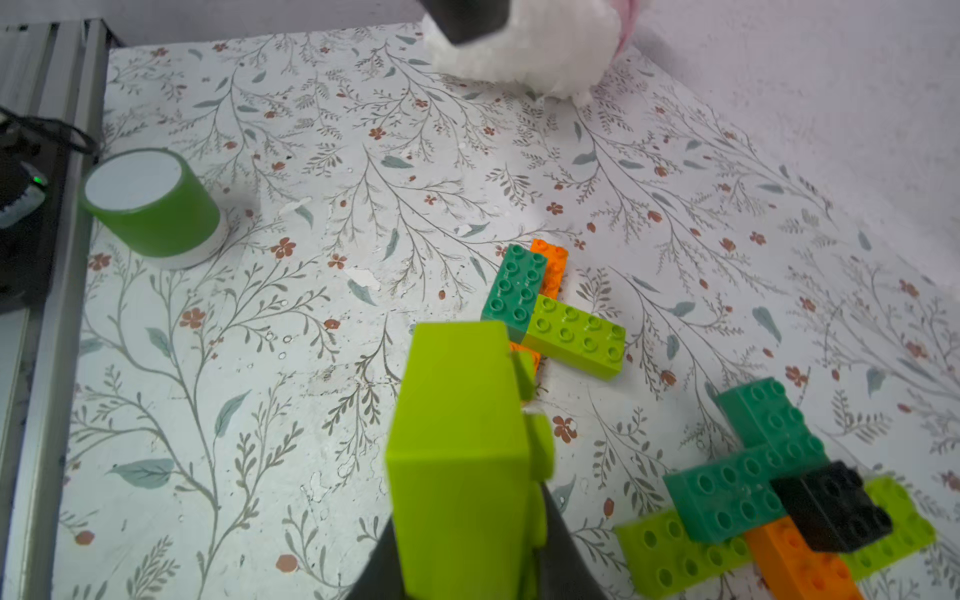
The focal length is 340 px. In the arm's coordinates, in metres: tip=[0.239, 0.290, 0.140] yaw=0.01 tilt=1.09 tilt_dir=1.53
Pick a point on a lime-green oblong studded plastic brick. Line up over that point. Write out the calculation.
Lime-green oblong studded plastic brick: at (457, 456)
Going straight down, the gripper lands at: (478, 484)
Gap right in the image ≈ -0.008 m
Gap up in the image ≈ -0.003 m
Image right, in the arm's axes = (cos(yaw), sin(yaw)) = (cos(0.01), sin(0.01)) = (1.000, 0.010)
Image up, in the arm's axes = (-sin(yaw), cos(yaw)) = (-0.010, 1.000)
Move = gap right × image right + gap up × image up = -0.008 × (1.000, 0.010) + (-0.003) × (-0.010, 1.000) = (-0.008, -0.003) m
Goal = tip + move = (0.239, 0.290) + (-0.008, -0.003) = (0.231, 0.287) m
Length of the move = √((-0.008)² + (-0.003)²) = 0.009 m
Lined up already (within 0.02 m)? 0.009 < 0.02, so yes
